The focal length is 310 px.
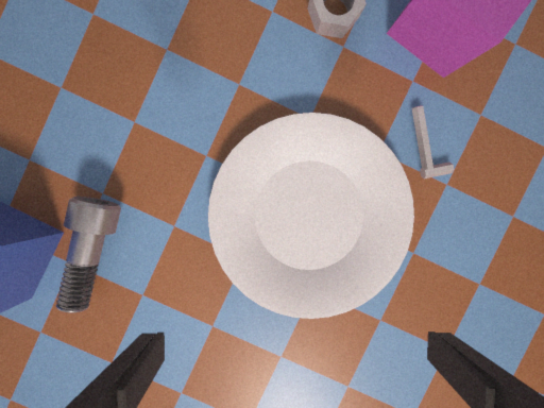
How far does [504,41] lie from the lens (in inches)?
8.87

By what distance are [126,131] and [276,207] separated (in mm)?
120

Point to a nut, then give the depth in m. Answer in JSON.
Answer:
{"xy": [335, 22], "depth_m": 0.205}

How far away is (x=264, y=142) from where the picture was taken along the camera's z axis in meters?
0.212

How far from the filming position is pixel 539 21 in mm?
225

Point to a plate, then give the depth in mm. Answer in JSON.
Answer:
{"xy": [310, 215], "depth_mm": 224}

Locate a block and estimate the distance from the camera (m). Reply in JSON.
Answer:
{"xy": [454, 29], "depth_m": 0.183}

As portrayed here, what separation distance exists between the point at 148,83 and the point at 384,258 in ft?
0.680

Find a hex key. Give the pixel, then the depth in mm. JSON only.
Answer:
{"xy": [425, 148], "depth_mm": 221}

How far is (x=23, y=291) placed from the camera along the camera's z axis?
0.213 meters

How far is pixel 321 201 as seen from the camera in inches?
8.82

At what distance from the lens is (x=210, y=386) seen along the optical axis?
0.233 meters

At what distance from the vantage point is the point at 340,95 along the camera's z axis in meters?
0.224

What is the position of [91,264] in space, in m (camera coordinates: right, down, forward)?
(-0.119, 0.040, 0.206)

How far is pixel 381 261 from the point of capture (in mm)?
218

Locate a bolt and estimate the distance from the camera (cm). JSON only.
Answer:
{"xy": [84, 249], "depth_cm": 20.1}

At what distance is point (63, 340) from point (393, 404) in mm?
251

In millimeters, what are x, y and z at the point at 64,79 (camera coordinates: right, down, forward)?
(-146, -88, 219)

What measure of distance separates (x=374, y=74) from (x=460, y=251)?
0.145 meters
